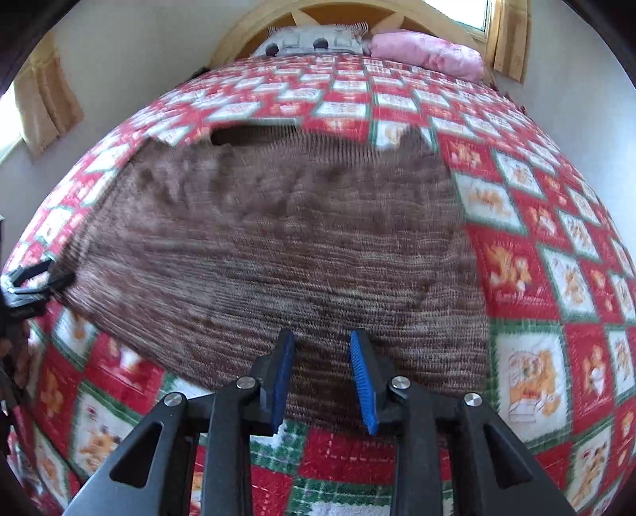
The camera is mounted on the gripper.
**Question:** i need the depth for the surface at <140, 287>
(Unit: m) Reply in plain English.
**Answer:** The surface at <140, 287> appears at a camera distance of 0.14 m.

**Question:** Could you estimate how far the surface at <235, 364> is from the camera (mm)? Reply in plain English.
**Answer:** The estimated depth of the surface at <235, 364> from the camera is 115 mm.

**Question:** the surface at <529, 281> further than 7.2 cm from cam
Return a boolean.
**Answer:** True

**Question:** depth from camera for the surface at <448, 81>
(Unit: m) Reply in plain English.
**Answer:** In camera coordinates, the surface at <448, 81> has a depth of 0.59 m.

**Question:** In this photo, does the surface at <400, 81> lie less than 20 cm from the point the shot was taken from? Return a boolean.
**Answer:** False

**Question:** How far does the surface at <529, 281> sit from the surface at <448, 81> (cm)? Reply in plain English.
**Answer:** The real-world distance between the surface at <448, 81> and the surface at <529, 281> is approximately 88 cm.

